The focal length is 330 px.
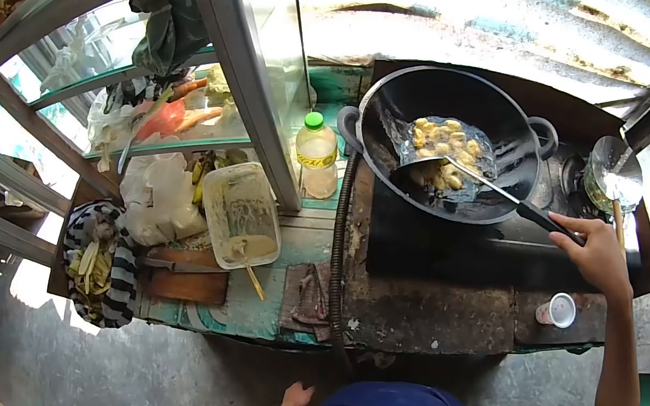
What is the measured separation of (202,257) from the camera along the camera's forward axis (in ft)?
2.236

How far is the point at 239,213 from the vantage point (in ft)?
2.278

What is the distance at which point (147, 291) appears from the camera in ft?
2.190

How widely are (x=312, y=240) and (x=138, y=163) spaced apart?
0.485 metres

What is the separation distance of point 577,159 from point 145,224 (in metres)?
1.086

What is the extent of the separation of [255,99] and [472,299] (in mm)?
564

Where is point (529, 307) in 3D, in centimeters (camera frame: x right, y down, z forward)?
(45.3, 22.3, 59.8)

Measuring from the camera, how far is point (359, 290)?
0.642 metres

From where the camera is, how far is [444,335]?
58.7 centimetres

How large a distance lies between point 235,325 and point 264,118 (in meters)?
0.428

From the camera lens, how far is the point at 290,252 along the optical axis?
693 mm

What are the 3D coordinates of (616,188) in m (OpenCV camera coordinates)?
(0.681, -0.066, 0.545)

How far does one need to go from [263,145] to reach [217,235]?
0.828 feet

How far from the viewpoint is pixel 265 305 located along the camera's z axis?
2.131 ft

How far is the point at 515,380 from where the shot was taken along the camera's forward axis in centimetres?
114.3

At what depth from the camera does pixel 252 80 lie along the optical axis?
0.372 meters

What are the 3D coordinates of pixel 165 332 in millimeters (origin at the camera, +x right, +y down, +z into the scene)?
(-798, 591, 1361)

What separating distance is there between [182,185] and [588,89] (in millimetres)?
998
